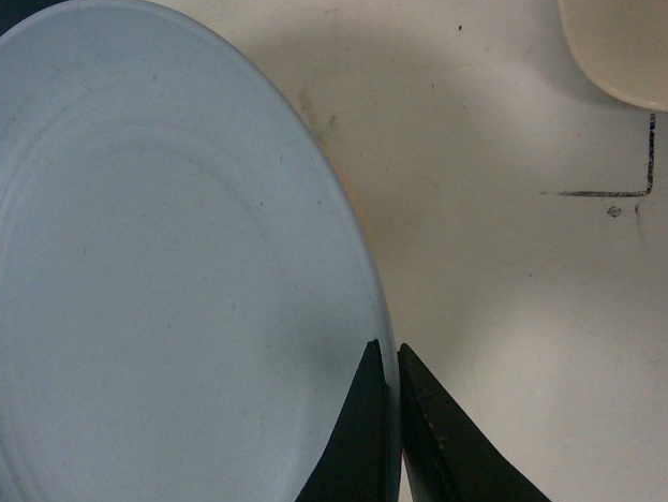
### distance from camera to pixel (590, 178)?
approximately 0.184 m

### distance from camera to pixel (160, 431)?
approximately 0.146 m

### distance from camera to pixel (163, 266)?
approximately 0.143 m

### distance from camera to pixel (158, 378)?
approximately 0.145 m

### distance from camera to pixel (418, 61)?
approximately 0.224 m

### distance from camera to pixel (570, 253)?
approximately 0.182 m

